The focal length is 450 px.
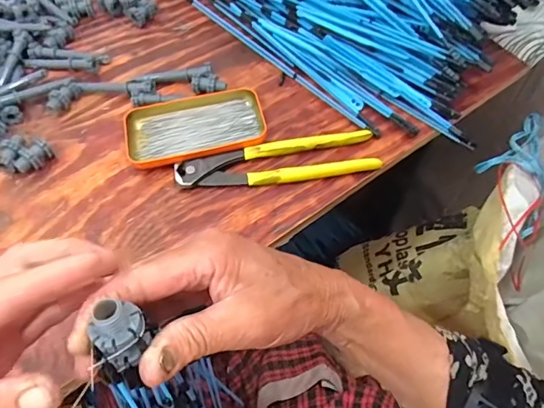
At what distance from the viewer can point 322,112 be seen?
508 mm

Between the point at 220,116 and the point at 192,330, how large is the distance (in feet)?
1.043

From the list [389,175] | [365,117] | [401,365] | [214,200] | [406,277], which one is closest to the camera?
[401,365]

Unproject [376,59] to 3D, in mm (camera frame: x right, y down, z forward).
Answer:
(118, -165, 515)

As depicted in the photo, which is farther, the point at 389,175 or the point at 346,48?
the point at 389,175

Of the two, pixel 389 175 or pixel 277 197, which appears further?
pixel 389 175

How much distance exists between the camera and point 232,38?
0.569 meters

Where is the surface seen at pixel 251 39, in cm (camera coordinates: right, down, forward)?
(-2.5, -20.4, 56.1)

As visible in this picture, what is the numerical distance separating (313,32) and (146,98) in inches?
8.35

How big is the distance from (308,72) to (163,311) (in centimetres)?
34.9

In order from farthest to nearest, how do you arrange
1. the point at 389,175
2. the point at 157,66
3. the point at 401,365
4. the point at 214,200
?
the point at 389,175 > the point at 157,66 > the point at 214,200 > the point at 401,365

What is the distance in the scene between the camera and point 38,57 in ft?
1.839

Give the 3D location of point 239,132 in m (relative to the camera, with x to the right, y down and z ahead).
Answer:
(-0.035, -0.076, 0.486)

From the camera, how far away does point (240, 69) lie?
55.2 cm

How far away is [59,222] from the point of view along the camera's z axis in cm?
44.3

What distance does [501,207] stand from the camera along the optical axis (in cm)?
53.2

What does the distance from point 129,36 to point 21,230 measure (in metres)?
0.295

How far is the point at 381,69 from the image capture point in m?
0.513

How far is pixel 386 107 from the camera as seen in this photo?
0.498 m

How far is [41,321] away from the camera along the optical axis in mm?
271

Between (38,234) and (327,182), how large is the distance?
0.941 ft

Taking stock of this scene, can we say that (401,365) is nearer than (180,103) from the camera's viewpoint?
Yes

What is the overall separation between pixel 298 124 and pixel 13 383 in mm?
372
